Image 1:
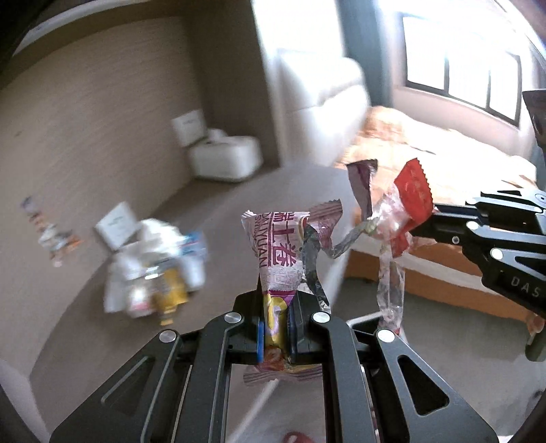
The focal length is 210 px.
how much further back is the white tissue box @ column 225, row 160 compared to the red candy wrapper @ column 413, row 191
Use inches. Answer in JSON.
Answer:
{"answer_in": 14}
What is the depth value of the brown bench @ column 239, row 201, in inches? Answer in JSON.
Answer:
{"answer_in": 18}
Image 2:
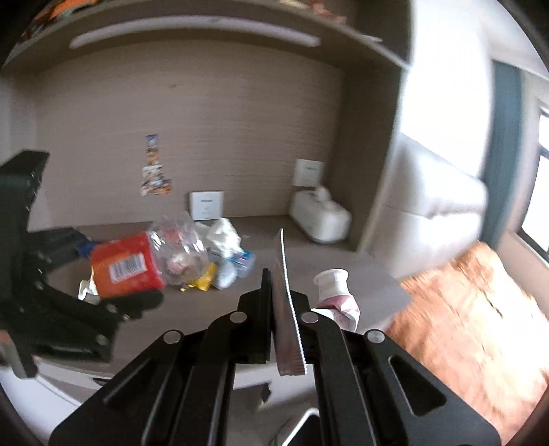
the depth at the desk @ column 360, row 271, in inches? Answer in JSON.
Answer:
{"answer_in": 18}
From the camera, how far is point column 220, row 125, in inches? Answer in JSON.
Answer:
{"answer_in": 19}
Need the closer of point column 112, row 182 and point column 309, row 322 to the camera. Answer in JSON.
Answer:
{"answer": "point column 309, row 322"}
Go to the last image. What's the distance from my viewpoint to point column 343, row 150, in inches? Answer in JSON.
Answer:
{"answer_in": 22}
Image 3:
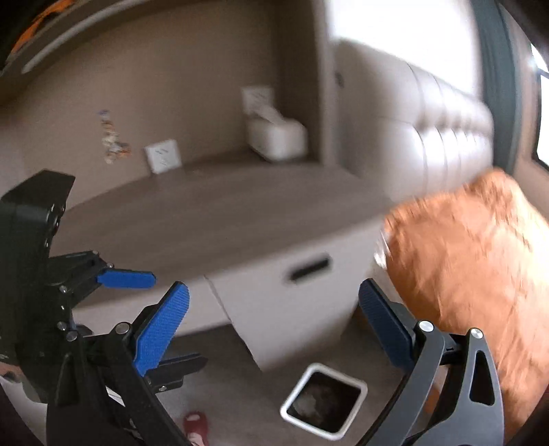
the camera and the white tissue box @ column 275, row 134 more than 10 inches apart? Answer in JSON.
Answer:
{"answer": true}
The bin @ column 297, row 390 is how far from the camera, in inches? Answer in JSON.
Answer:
{"answer_in": 19}
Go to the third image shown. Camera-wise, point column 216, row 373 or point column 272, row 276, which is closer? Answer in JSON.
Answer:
{"answer": "point column 272, row 276"}
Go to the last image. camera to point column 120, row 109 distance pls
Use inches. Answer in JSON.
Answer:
{"answer_in": 16}
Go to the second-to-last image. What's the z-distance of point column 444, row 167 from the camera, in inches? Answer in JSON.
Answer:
{"answer_in": 28}
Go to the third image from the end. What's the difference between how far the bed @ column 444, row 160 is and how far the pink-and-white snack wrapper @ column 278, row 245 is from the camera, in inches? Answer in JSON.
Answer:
{"answer_in": 34}
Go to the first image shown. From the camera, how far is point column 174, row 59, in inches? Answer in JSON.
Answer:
{"answer_in": 14}
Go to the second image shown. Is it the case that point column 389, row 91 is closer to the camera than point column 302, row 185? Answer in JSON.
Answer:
{"answer": true}
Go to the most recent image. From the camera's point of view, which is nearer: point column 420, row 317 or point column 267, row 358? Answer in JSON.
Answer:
{"answer": "point column 420, row 317"}
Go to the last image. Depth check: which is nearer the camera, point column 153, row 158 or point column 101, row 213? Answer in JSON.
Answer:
{"answer": "point column 101, row 213"}
